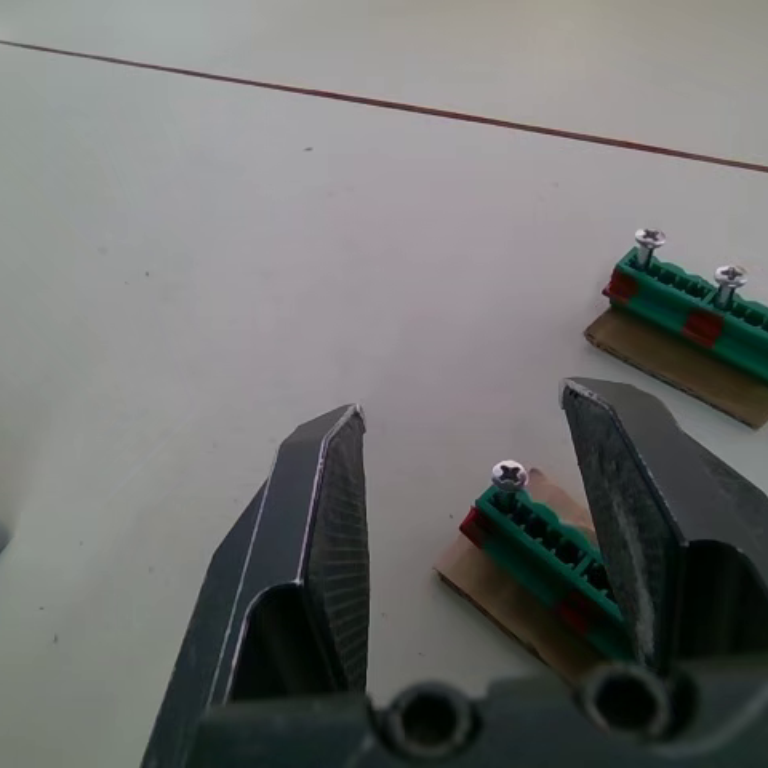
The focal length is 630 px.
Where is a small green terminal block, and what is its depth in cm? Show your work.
Pixel: (741, 332)
Edges: (704, 348), (743, 271)
Size in the image = sqrt((743 - 704)^2 + (348 - 271)^2) = 86 px
Physical size ≈ 1.9 cm
Distance = focal length * physical size / size in the image = 630 * 1.9 / 86 = 13.9 cm
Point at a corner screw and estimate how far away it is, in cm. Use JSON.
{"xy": [509, 476], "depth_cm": 11.6}
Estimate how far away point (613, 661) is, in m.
0.103
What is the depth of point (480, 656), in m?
0.116
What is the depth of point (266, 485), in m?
0.075
